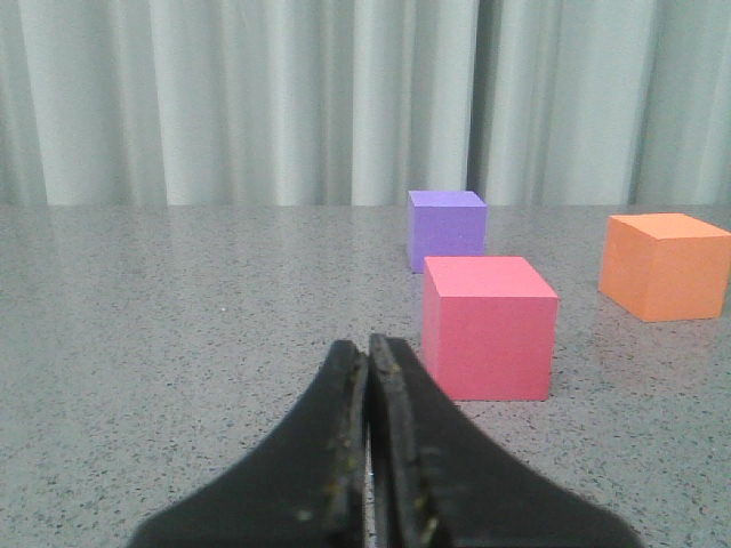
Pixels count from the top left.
- Next, the distance between the surface at (23, 182) and the surface at (46, 271).
- 0.298 meters
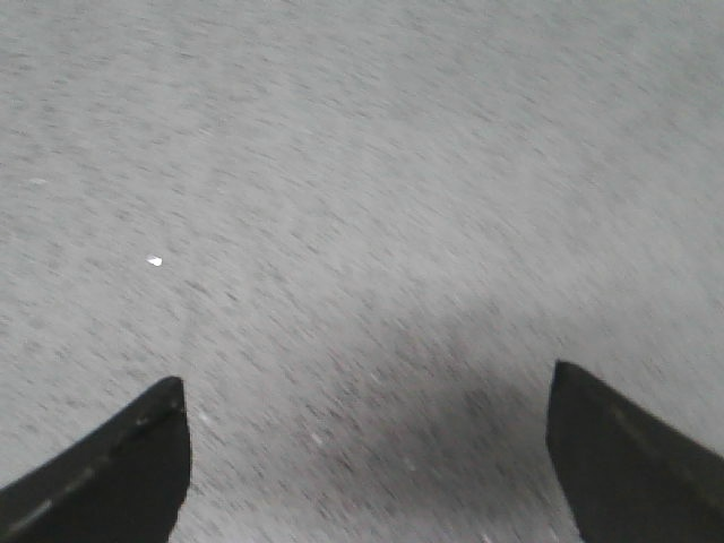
- Next, the distance between the surface at (669, 399) and the surface at (135, 370).
- 0.269 meters
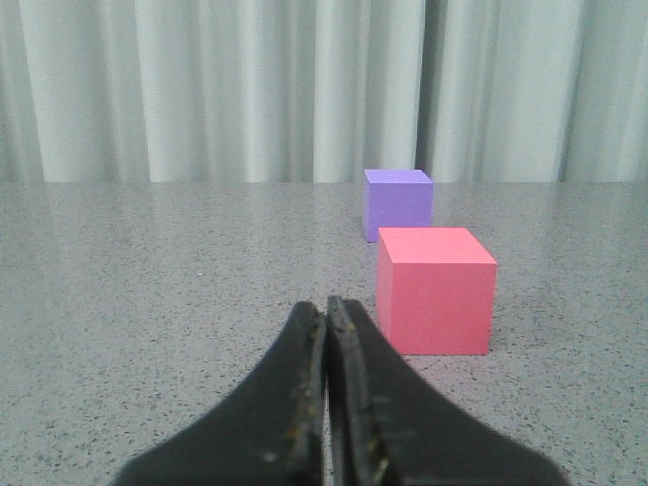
- Next, the distance between the surface at (361, 142) and the surface at (454, 292).
- 0.472 meters
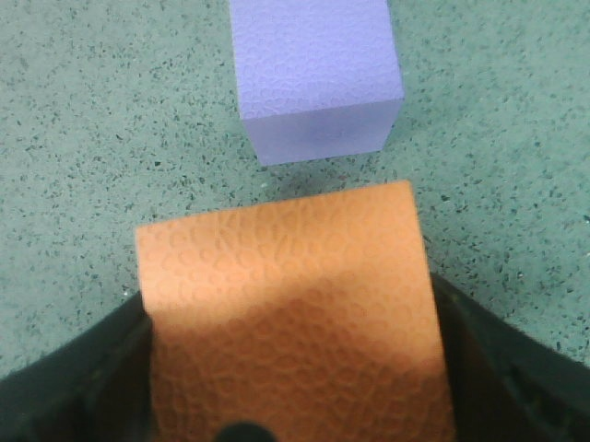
- Next, the distance between the surface at (536, 24) and the surface at (230, 42).
- 0.158 meters
